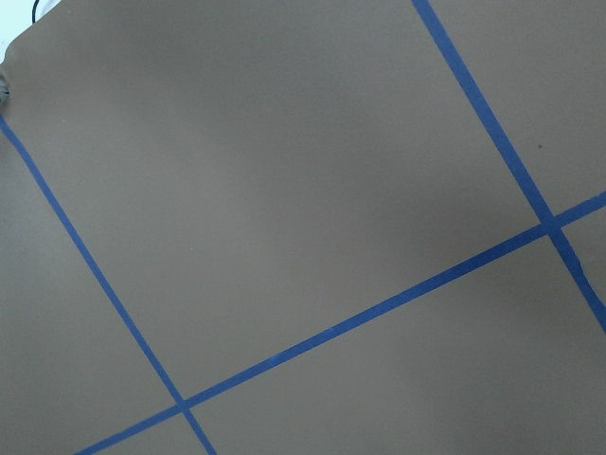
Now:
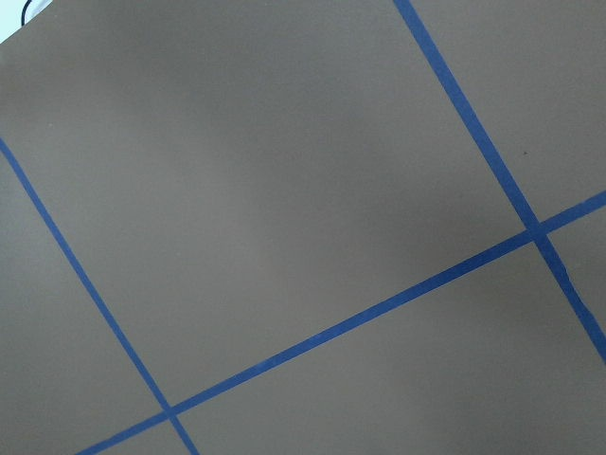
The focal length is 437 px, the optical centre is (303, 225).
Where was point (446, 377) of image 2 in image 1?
[459, 370]
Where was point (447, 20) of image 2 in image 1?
[462, 13]
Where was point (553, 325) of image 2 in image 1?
[567, 318]
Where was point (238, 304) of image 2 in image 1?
[251, 298]
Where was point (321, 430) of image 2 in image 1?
[334, 423]
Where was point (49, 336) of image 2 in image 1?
[63, 331]
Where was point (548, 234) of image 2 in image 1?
[563, 228]
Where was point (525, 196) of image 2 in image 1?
[539, 190]
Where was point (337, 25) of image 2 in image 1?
[351, 19]
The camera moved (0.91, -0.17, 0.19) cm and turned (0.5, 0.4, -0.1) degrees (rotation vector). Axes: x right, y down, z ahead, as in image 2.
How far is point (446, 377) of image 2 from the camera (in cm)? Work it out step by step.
Match in image 1: (459, 370)
Lens distortion: small
Corrected for the turn = (459, 370) rotated by (-0.5, -0.4, 0.1) degrees = (456, 374)
Parallax in x = 456 − 446 = 10 px
Pixels from centre = 456 − 303 = 153 px
Depth = (focal length × move right − pixels from centre × move ahead) ÷ parallax = (437 × 0.91 − 153 × 0.19) ÷ 10 = (397.67 − 29.07) ÷ 10 = 368.6 ÷ 10 = 36.9 cm
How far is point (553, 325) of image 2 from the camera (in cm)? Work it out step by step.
Match in image 1: (567, 318)
Lens distortion: small
Corrected for the turn = (567, 318) rotated by (-0.5, -0.4, 0.1) degrees = (563, 322)
Parallax in x = 563 − 553 = 10 px
Pixels from centre = 563 − 303 = 260 px
Depth = (focal length × move right − pixels from centre × move ahead) ÷ parallax = (437 × 0.91 − 260 × 0.19) ÷ 10 = (397.67 − 49.4) ÷ 10 = 348.27 ÷ 10 = 34.8 cm
